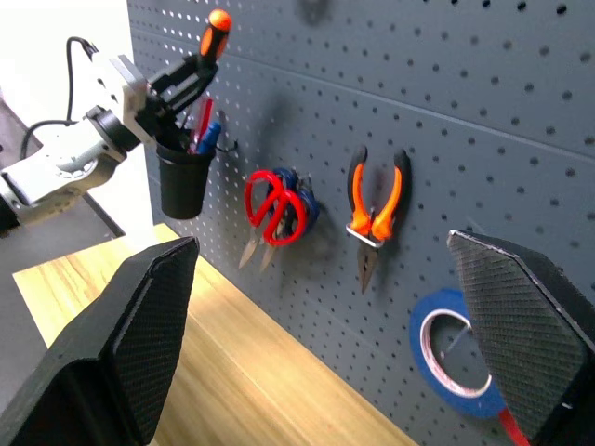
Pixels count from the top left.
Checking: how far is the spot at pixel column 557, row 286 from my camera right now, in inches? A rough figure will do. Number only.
3

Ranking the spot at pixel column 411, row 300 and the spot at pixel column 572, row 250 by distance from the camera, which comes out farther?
spot at pixel column 411, row 300

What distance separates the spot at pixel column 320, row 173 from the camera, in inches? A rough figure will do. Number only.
17

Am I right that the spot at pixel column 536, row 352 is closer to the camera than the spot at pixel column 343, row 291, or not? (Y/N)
Y

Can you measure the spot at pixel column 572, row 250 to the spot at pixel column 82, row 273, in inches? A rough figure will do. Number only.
29

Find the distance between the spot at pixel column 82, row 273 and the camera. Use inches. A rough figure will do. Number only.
26

